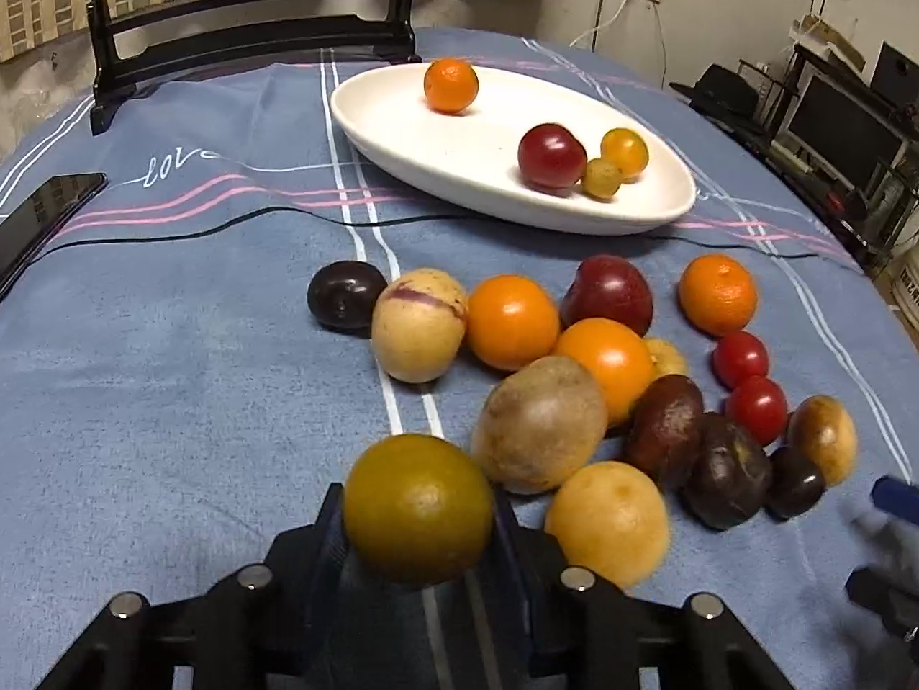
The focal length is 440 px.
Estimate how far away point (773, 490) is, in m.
0.130
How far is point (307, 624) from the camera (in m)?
0.069
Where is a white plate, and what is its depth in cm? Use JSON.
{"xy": [401, 122], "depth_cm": 28.6}
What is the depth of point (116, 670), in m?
0.048
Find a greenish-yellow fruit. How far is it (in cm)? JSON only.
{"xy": [416, 508], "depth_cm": 9.7}
